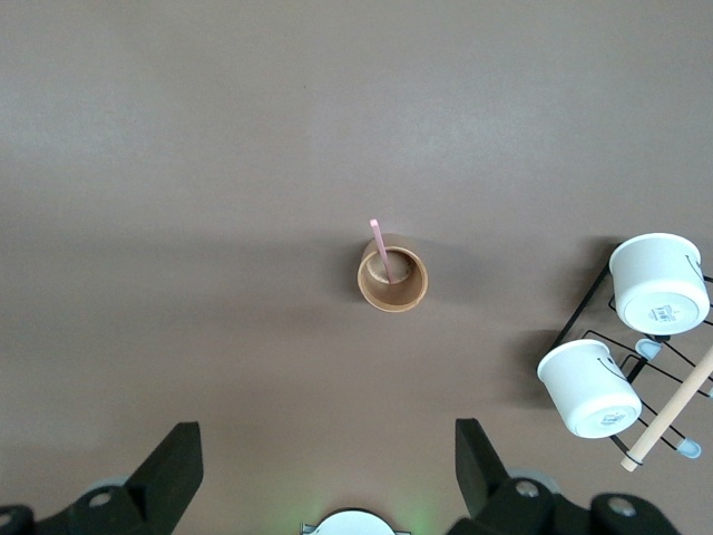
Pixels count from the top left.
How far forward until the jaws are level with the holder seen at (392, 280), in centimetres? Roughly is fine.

The holder seen at (392, 280) is 44 centimetres ahead.

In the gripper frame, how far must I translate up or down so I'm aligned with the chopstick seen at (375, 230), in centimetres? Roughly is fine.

The gripper should go 7 centimetres up.

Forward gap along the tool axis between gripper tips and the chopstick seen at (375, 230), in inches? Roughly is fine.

The chopstick seen at (375, 230): 14 inches.

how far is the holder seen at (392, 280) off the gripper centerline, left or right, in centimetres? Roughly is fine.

6 centimetres right or so.

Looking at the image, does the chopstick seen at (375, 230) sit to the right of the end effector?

yes

